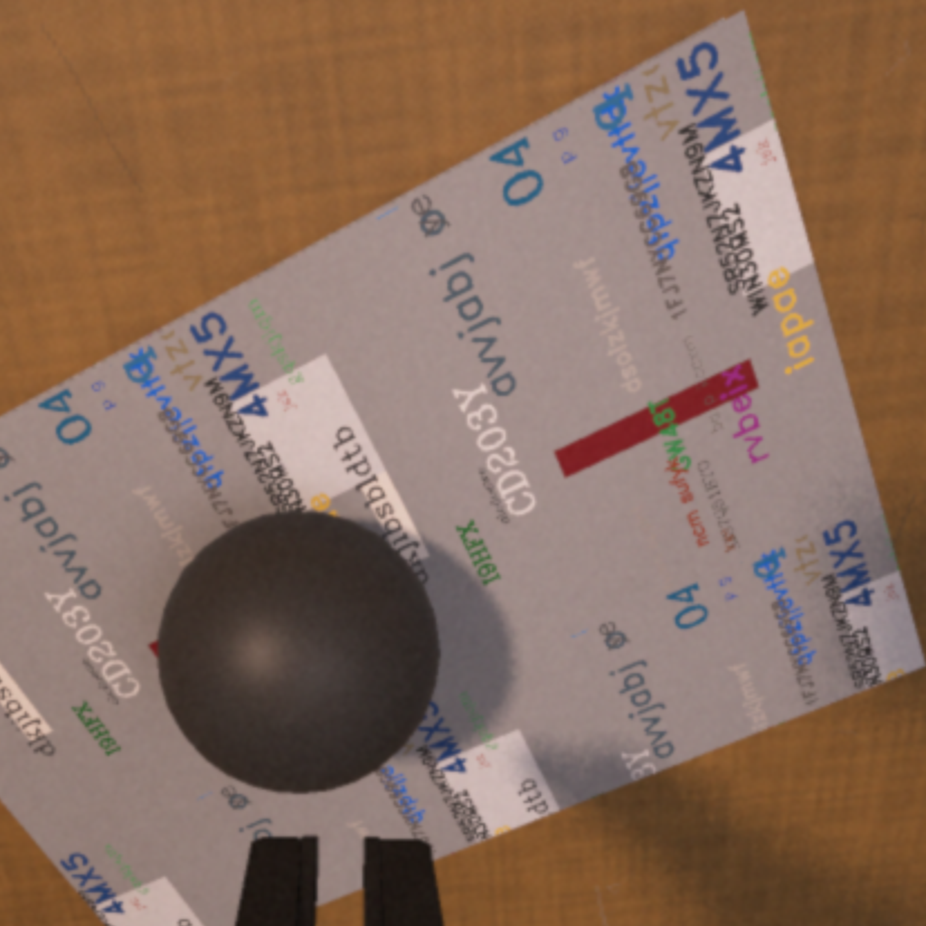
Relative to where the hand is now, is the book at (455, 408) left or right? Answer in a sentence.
The side of the gripper that the book at (455, 408) is on is the right.
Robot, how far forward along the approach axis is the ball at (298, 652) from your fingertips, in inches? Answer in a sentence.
Counting only the direction the gripper points, the ball at (298, 652) is ahead of the jaw tips by 1.5 inches.
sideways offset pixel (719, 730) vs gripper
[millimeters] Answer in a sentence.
With respect to the gripper tips, the lateral displacement of pixel (719, 730) is 93 millimeters to the right.
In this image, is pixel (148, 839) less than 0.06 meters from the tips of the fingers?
no
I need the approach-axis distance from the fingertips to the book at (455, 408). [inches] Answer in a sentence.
Measured along the approach axis, the fingertips are short of the book at (455, 408) by 3.6 inches.
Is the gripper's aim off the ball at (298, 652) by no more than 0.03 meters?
yes
